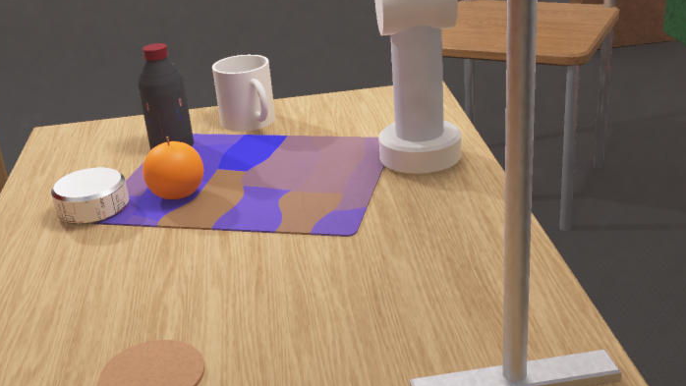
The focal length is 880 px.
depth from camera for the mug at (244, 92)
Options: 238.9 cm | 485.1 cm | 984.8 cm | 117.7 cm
117.7 cm
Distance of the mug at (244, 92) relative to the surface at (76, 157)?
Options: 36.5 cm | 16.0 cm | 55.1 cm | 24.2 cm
24.2 cm
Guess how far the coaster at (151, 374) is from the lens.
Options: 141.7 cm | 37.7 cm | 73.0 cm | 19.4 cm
73.0 cm
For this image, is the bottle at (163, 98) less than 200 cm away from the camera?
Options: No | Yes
Yes
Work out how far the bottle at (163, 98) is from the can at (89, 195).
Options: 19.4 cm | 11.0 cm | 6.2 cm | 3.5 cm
19.4 cm
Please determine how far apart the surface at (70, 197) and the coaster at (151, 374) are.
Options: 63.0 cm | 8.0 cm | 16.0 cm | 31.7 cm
31.7 cm
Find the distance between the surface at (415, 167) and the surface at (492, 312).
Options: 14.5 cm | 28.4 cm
28.4 cm
